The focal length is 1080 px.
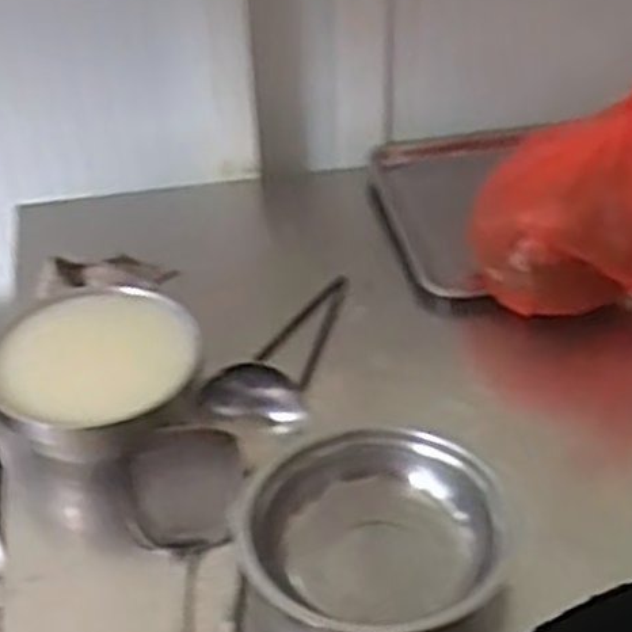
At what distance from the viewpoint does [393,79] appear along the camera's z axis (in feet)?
4.083

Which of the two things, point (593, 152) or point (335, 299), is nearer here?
point (593, 152)

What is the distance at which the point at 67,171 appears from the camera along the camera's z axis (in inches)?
54.76

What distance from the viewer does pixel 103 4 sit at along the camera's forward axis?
118.4 centimetres

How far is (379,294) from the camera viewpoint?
1.045 metres

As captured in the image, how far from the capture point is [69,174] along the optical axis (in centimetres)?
139.1

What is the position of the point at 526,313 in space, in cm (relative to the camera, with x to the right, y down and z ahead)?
(19.9, -0.2, 101.1)

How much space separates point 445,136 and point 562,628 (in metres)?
0.867

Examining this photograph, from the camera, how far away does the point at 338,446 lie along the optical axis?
836 mm

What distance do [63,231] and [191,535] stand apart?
0.487 m

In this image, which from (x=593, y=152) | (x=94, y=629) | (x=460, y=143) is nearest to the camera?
(x=94, y=629)

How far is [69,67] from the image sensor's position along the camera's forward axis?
1264mm

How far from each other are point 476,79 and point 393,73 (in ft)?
0.327

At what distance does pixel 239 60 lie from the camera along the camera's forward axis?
48.91 inches

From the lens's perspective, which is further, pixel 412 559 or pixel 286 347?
pixel 286 347

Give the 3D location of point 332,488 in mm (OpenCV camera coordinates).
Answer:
(13, 135, 831)

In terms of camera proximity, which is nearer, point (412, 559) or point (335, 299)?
point (412, 559)

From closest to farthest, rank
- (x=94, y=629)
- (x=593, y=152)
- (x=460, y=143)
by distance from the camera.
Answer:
(x=94, y=629) < (x=593, y=152) < (x=460, y=143)

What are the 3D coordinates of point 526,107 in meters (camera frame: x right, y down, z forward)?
(0.250, -0.246, 1.288)

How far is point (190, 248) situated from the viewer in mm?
1106

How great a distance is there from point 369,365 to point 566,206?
0.736ft

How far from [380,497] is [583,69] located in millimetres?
660

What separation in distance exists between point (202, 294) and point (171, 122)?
1.078ft
